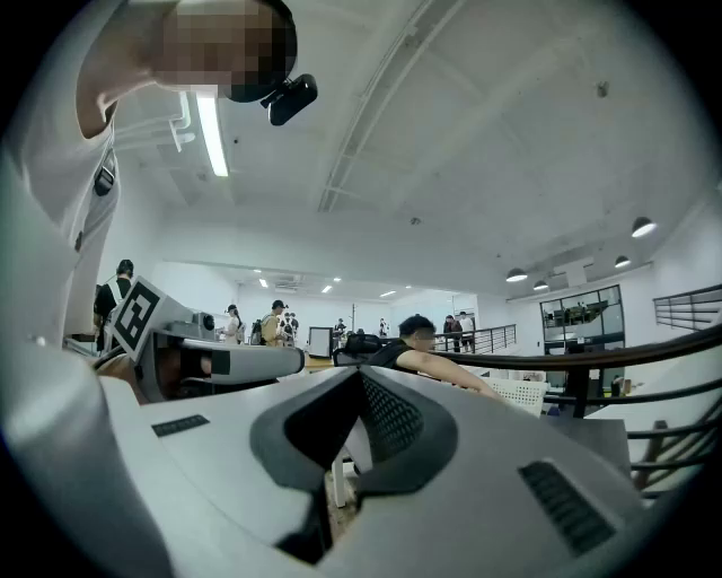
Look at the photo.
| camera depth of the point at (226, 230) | 2.37 metres |
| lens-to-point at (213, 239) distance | 2.26 metres |
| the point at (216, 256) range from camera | 2.24 metres |
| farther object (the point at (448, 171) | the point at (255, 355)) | The point at (448, 171) |
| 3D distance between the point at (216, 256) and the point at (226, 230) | 0.49 metres |
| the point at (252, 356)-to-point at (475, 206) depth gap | 2.62 metres |
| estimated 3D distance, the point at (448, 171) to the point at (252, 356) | 3.11 metres |
